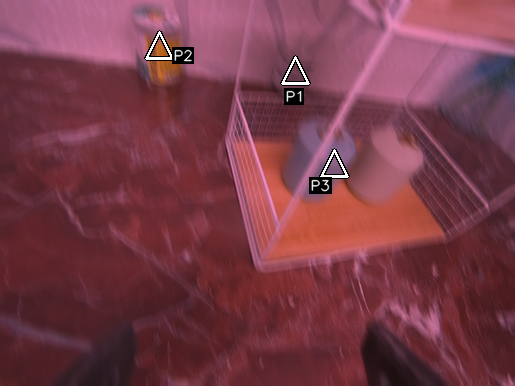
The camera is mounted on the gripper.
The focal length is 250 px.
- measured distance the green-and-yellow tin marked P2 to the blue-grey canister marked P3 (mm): 330
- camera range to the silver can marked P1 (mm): 487
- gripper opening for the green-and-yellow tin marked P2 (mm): 79
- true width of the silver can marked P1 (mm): 66
